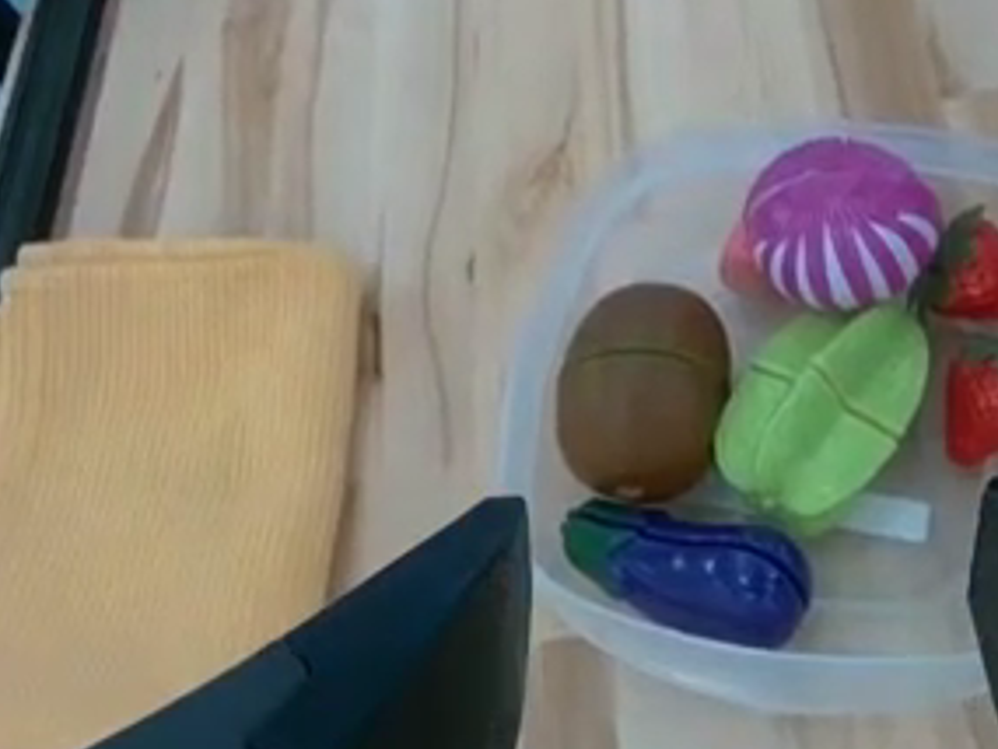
Q: Suppose two grippers wait at opposite side edges of the image. Which one, left or right, has the shorter reach to the dark purple aubergine?
A: right
Q: If this image loads line by line from the top down, which of the dark purple aubergine or the brown fruit located at 646,355 appears on screen first?
A: the brown fruit
Q: Moving sideways at a steady speed, the orange cloth located at 155,383 would exit the picture quickest by heading which way, right or left?
A: left
